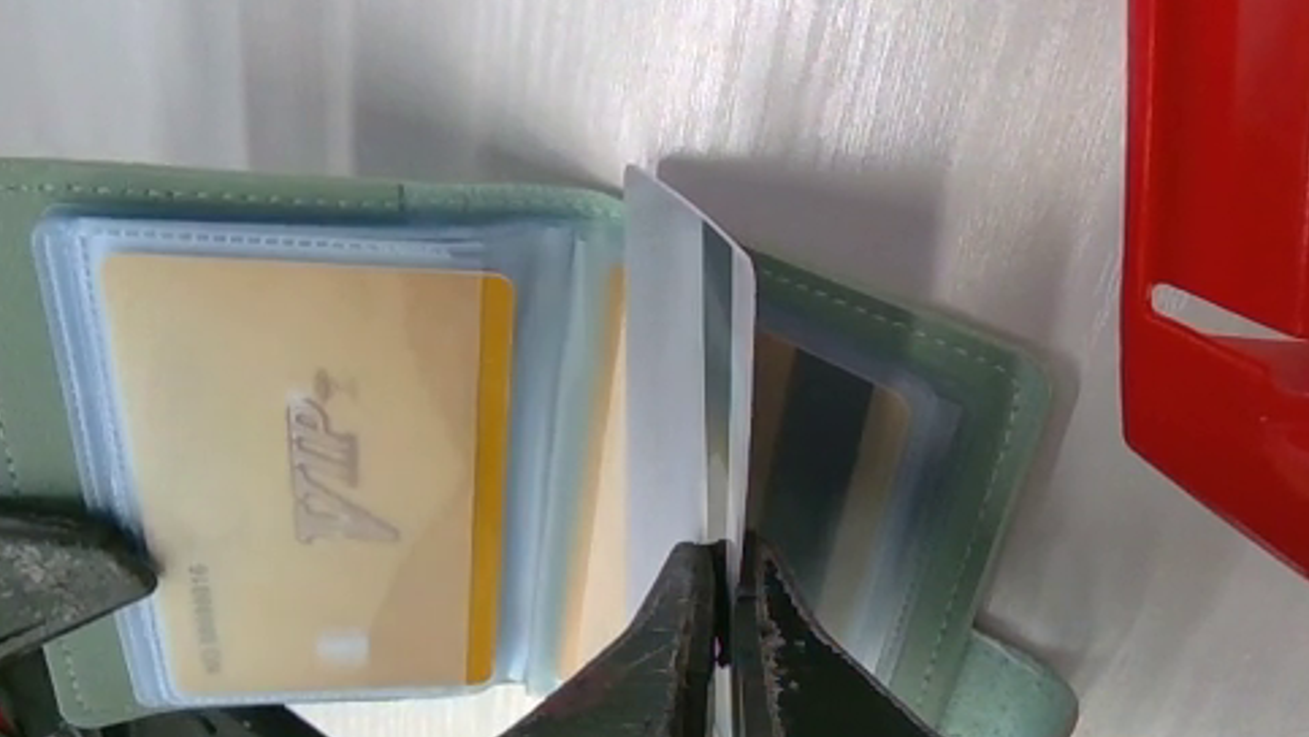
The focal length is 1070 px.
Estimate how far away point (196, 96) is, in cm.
20.8
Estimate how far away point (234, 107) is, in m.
0.202
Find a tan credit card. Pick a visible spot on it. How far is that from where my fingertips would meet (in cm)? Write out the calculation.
Where the fingertips would meet: pixel (734, 562), depth ~ 14.9 cm
Tan credit card: pixel (313, 407), depth ~ 16.5 cm
Ahead = object depth - fingertip depth = 16.5 - 14.9 = 1.6 cm
Right of the fingertips ~ -6.6 cm
Down from the fingertips ~ -2.2 cm
Distance = sqrt(ahead**2 + right**2 + down**2) = sqrt(1.6**2 + (-6.6)**2 + (-2.2)**2) = 7.1 cm
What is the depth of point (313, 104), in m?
0.191
